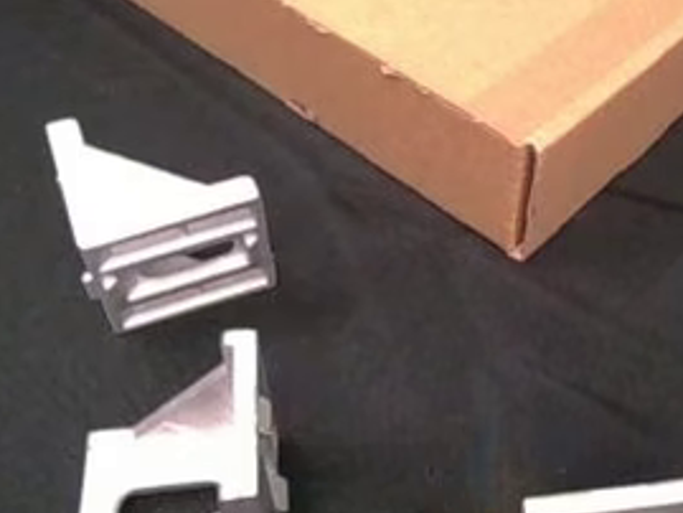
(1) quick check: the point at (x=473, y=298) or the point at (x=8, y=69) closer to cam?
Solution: Closer: the point at (x=473, y=298)
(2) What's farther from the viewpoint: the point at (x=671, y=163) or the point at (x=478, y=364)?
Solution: the point at (x=671, y=163)
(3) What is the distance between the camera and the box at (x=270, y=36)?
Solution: 0.280 m, roughly.
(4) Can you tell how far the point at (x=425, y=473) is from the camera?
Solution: The camera is 0.222 m from the point at (x=425, y=473).
